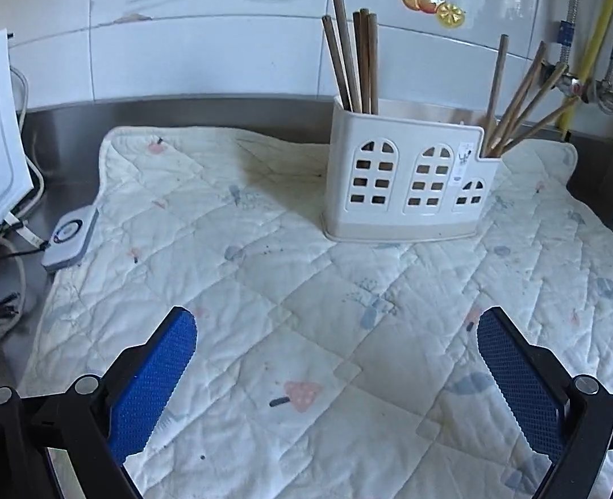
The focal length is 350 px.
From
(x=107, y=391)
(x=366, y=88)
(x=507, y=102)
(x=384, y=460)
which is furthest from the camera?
(x=507, y=102)

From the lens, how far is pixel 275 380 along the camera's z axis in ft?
0.797

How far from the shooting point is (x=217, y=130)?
0.429 metres

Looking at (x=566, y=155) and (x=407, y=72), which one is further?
(x=566, y=155)

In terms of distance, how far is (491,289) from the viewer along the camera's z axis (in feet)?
1.074

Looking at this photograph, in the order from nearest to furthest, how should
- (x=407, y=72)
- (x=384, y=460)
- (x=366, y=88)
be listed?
(x=384, y=460) → (x=366, y=88) → (x=407, y=72)

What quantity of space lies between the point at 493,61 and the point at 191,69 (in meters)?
0.445

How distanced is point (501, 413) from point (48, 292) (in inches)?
16.33

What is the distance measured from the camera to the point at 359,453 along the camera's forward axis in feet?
0.661

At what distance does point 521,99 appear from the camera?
0.946 ft

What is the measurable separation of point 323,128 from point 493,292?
30.0cm

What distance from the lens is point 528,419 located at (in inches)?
2.79

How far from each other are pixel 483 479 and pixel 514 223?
1.196 feet

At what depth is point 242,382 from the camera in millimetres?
239

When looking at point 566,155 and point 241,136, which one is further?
point 566,155

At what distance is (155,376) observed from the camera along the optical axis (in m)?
0.086

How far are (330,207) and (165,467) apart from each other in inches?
11.42

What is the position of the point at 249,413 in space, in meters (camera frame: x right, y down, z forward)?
(-0.040, 0.113, 0.220)

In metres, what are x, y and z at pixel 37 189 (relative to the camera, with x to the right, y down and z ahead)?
(-0.418, -0.076, 0.417)

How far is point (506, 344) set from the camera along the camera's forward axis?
90 mm

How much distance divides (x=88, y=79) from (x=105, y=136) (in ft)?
0.314

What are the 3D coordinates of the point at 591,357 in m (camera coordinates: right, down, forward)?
(0.271, 0.116, 0.246)

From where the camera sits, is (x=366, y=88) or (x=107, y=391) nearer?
(x=107, y=391)
